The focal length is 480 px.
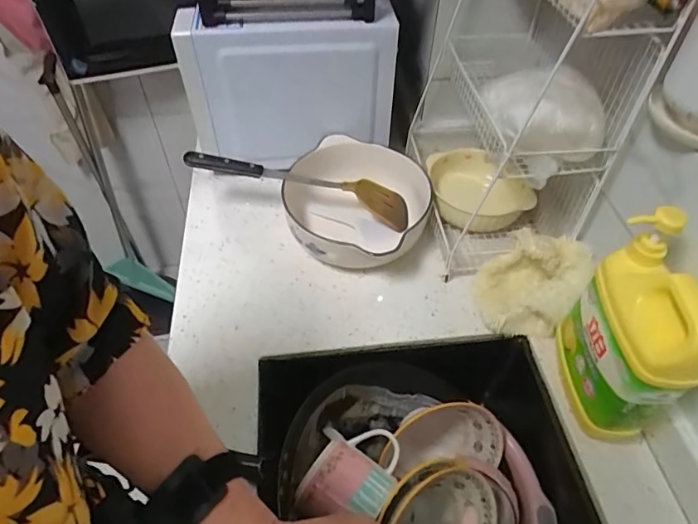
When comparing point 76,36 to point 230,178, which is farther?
point 76,36

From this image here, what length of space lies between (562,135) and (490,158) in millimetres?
245

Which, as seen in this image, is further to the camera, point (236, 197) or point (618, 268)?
point (236, 197)

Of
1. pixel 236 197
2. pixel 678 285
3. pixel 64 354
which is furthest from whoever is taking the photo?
pixel 236 197

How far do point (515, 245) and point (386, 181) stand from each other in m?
0.229

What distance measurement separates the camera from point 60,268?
29.2cm

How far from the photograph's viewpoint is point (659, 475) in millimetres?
544

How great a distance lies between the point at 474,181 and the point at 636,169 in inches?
10.50

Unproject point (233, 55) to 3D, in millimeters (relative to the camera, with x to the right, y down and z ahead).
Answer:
(-169, -302, 700)

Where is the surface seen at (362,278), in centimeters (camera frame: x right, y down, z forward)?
(2.0, 2.5, 71.0)

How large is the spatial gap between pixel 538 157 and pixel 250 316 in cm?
42.6

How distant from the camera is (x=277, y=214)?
0.803m

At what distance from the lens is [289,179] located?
29.23 inches

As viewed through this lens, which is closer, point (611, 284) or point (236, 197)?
point (611, 284)

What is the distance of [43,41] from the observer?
1.088 metres

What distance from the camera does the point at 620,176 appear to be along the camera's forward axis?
0.603 metres

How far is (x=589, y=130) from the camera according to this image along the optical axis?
1.801 ft

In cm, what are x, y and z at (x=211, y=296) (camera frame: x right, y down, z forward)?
(-20.0, 5.0, 69.9)

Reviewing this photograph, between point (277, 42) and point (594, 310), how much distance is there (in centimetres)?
56.0

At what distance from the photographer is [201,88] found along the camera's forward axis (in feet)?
2.425

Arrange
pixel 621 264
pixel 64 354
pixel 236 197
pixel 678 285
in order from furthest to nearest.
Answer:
pixel 236 197
pixel 621 264
pixel 678 285
pixel 64 354

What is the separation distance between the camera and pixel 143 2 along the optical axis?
0.962 m

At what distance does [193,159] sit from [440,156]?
40.2 cm
